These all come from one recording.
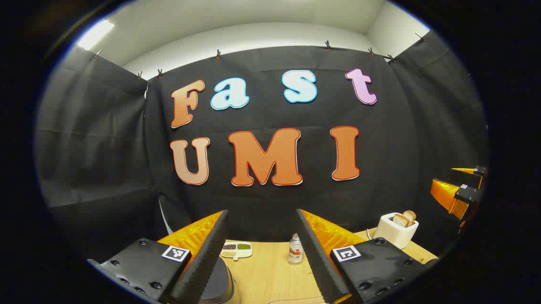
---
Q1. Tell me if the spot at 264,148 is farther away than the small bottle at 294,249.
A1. Yes.

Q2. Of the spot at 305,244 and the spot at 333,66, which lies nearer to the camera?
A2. The spot at 305,244.

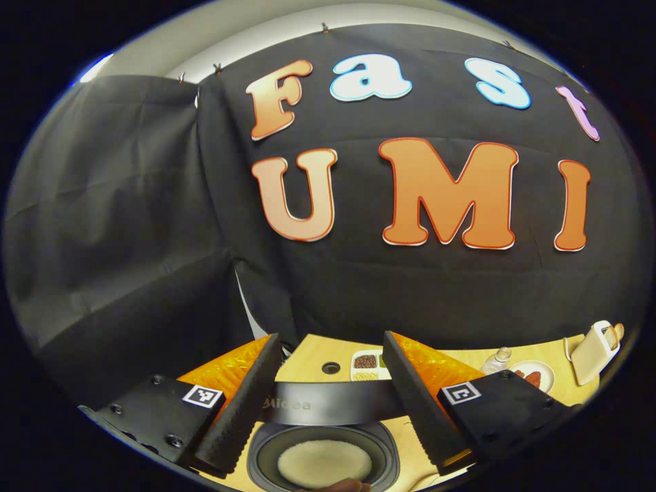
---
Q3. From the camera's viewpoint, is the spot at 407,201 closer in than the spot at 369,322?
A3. Yes.

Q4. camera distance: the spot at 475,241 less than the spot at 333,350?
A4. Yes.

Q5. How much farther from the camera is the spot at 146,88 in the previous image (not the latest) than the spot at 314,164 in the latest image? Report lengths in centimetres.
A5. 26.1 cm.

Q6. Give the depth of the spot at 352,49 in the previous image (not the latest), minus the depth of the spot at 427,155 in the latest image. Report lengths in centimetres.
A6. 24.8 cm.

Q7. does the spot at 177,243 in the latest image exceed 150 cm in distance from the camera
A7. No.

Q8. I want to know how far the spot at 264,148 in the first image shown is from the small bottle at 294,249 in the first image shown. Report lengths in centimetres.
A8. 53.7 cm.

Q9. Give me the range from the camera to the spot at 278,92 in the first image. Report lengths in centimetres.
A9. 75.6 cm.

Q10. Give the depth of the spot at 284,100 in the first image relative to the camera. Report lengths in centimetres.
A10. 74.9 cm.

